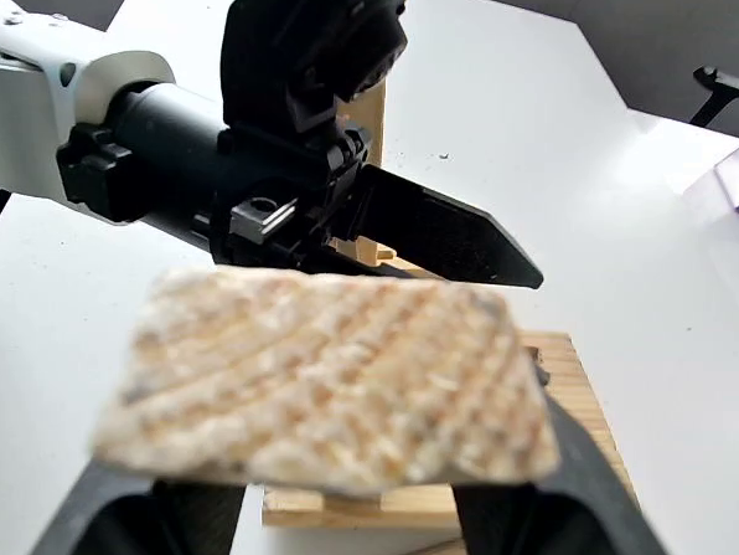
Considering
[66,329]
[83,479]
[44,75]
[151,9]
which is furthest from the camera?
[151,9]

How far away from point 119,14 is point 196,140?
20.79 inches

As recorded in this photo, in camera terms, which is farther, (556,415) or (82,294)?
(82,294)

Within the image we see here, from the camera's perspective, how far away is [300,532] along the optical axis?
22.8 centimetres

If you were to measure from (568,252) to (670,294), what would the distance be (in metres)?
0.128

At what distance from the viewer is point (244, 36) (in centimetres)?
9.4

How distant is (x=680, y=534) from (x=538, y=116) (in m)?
0.534

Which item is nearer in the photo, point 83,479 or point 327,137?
point 83,479

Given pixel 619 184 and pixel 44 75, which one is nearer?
pixel 44 75

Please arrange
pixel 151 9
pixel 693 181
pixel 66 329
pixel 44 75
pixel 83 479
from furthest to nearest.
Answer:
pixel 693 181, pixel 151 9, pixel 66 329, pixel 44 75, pixel 83 479

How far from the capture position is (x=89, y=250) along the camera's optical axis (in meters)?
0.300

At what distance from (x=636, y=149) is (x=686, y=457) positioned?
46.7 cm

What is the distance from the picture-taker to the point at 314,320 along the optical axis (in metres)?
0.062

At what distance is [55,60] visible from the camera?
4.36 inches

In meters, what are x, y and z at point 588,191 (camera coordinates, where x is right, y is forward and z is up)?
(0.288, 0.516, 0.112)

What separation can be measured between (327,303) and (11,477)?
0.279 meters

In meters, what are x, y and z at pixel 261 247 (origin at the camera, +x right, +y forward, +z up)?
(-0.030, 0.104, 0.008)

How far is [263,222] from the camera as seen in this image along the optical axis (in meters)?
0.098

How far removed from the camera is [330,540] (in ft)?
0.757

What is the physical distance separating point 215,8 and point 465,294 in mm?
630

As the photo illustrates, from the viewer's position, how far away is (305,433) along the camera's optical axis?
5.3 cm

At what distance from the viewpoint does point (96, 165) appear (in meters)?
0.109

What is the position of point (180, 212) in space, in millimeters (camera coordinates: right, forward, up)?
(-60, 120, 20)
